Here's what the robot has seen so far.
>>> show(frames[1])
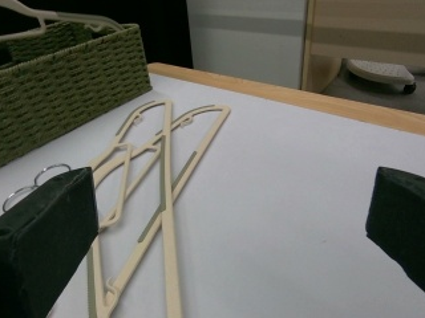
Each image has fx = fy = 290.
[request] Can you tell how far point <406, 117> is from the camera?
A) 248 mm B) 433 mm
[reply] B
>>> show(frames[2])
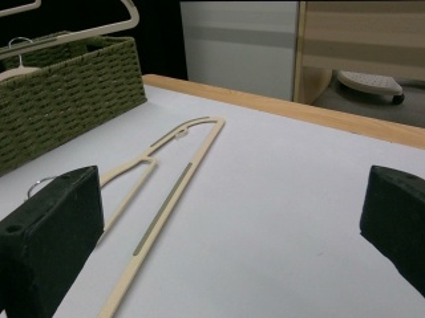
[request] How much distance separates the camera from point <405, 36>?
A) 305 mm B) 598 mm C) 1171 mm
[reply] C
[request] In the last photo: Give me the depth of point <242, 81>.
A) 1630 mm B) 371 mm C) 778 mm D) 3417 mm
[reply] A
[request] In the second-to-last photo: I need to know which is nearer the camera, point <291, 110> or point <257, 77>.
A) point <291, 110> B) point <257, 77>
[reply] A
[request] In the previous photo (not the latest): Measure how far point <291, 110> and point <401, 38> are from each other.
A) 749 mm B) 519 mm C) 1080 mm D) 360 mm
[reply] C
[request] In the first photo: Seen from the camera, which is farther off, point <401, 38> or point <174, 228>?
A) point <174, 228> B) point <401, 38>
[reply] B
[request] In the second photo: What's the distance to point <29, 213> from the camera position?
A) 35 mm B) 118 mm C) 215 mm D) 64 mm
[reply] D
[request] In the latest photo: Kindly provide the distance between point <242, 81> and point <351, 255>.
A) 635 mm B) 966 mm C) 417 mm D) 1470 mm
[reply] D
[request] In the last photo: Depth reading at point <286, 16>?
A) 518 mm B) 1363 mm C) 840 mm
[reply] B
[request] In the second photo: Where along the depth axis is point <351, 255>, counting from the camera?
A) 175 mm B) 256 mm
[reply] B
